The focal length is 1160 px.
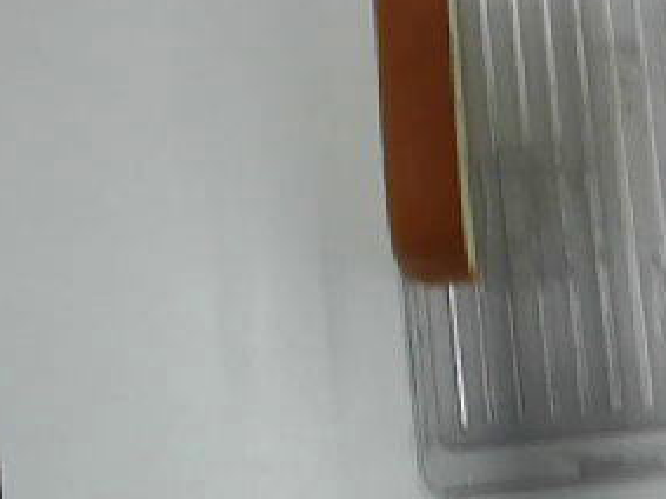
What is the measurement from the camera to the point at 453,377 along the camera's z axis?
1.354ft

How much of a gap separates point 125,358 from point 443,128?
17.9 cm

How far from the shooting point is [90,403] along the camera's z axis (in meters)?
0.420

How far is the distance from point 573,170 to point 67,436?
0.656 feet

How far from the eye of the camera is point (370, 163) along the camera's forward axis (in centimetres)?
41.5

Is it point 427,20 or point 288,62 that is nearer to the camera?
point 427,20

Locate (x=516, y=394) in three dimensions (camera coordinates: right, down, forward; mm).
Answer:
(65, 51, 411)

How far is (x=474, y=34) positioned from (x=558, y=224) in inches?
2.97

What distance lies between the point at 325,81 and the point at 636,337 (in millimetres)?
144

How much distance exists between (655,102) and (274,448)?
0.599 ft

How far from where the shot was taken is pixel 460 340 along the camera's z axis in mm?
413

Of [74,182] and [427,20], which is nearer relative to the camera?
[427,20]

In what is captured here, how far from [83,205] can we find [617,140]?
192mm

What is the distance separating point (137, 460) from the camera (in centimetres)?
41.8

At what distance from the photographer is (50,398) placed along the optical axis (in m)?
0.420

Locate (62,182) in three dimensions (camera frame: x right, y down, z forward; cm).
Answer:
(-9.5, -2.4, 42.1)

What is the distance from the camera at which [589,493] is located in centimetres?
41.0

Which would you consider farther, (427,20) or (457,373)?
(457,373)

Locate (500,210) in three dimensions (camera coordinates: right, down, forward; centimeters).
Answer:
(6.0, -1.4, 41.3)

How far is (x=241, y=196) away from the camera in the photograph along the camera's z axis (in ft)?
1.370

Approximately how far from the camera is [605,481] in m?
0.409
